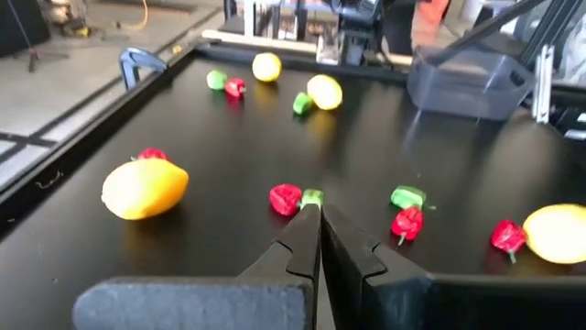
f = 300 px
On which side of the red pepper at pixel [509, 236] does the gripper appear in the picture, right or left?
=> left
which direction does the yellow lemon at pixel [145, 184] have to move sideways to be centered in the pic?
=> right
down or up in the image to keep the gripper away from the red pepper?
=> up
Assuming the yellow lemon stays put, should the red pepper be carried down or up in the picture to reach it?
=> up
